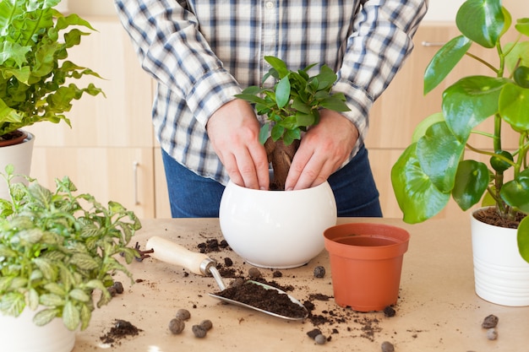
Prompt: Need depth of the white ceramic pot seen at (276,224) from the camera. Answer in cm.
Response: About 151.5 cm.

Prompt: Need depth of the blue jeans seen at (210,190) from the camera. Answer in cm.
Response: About 191.4 cm.

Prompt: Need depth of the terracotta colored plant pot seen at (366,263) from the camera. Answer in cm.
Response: About 139.8 cm.

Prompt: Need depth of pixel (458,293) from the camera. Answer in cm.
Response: About 147.3 cm.

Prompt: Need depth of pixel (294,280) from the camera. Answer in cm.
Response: About 151.6 cm.

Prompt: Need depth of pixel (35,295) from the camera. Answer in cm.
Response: About 120.4 cm.

